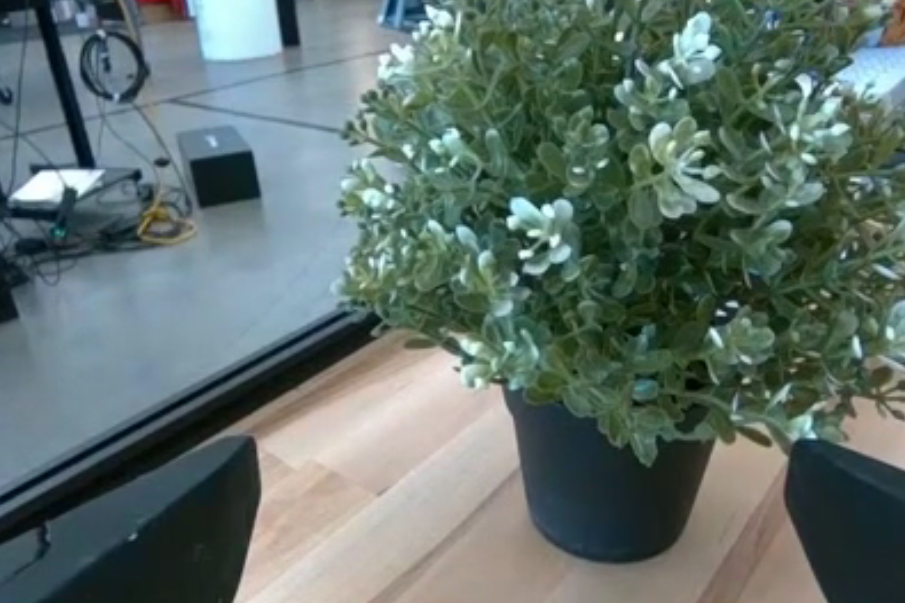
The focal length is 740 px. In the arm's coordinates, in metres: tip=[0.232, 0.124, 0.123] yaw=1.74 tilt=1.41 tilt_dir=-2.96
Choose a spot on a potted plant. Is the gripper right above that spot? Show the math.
Potted plant: at (633, 198)
Spot straight below the gripper: below the image
Offset right in the image ~ 0.032 m
Offset up in the image ~ 0.088 m
Image right, in the arm's axes = (cos(yaw), sin(yaw)) = (cos(1.74), sin(1.74)) = (-0.168, 0.986)
Image up, in the arm's axes = (-sin(yaw), cos(yaw)) = (-0.986, -0.168)
Move = offset right * image right + offset up * image up = 0.032 * (-0.168, 0.986) + 0.088 * (-0.986, -0.168) = (-0.092, 0.017) m
Goal = tip + move = (0.232, 0.124) + (-0.092, 0.017) = (0.140, 0.141) m
Distance to move = sqrt((-0.092)**2 + 0.017**2) = 0.094 m
Lined up (within 0.02 m)? 0.094 >= 0.02, so no
